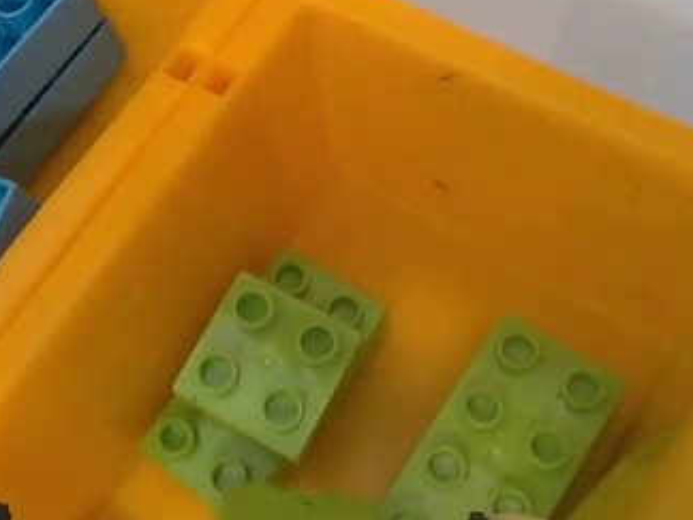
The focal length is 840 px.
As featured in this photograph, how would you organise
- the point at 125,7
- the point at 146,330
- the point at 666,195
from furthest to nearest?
1. the point at 125,7
2. the point at 146,330
3. the point at 666,195

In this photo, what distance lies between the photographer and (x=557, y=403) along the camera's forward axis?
19.9cm

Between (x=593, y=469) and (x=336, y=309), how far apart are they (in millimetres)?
68

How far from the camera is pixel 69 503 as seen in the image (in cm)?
19.8

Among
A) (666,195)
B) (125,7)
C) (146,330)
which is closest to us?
(666,195)

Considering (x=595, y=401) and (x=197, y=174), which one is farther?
(x=595, y=401)

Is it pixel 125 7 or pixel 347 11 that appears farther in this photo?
pixel 125 7

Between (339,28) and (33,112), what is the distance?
106mm

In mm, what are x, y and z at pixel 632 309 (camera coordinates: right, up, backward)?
(64, -11, -203)

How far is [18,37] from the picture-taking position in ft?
0.74

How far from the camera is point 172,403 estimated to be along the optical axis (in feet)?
0.67

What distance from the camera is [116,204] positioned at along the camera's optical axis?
16.3 centimetres

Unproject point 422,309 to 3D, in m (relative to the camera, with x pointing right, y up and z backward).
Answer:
(0.019, -0.013, -0.229)

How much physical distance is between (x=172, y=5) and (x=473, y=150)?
3.40 inches

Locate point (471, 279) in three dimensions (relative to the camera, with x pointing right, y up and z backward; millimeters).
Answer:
(32, -5, -228)

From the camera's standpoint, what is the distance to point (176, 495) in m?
0.22

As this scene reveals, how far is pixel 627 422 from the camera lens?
0.20 m

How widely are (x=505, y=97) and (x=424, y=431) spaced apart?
90 millimetres

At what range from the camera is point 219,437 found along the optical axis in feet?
0.66

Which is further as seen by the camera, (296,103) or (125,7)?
(125,7)

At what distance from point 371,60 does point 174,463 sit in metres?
0.10

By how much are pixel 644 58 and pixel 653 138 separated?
0.347 feet

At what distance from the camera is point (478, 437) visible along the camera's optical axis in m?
0.20
